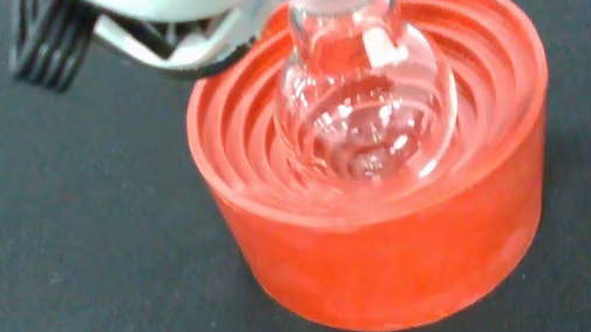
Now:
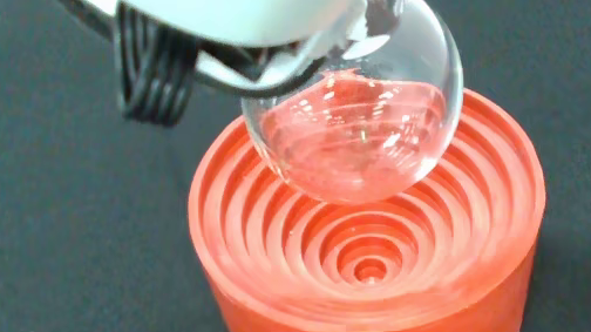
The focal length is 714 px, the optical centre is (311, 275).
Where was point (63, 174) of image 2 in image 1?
[77, 124]
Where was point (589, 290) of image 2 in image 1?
out of view
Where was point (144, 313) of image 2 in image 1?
[162, 246]
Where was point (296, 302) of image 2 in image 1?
[298, 203]
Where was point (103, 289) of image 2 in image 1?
[121, 227]
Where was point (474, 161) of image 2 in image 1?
[474, 47]
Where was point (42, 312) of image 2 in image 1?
[64, 254]
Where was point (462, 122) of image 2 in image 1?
[459, 10]
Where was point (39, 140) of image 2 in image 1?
[52, 95]
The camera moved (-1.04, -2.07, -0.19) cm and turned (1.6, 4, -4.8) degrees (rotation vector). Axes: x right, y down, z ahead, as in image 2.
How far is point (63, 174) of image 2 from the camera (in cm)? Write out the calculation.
Match in image 1: (77, 124)
Lens distortion: small
Without the rotation = (77, 124) rotated by (-1.6, -4, 4.8) degrees = (35, 120)
Disparity in y = 120 - 174 = -54 px
Pixels from centre = 120 - 275 = -155 px
Depth = (focal length · move down - pixels from centre · move ahead) / disparity = (714 · (-2.07) - (-155) · (-0.19)) / (-54) = (-1477.98 - 29.45) / (-54) = -1507.43 / (-54) = 27.9 cm
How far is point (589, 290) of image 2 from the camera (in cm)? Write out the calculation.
Match in image 1: out of view, so can't triangulate
Estimated depth ≈ 22.3 cm
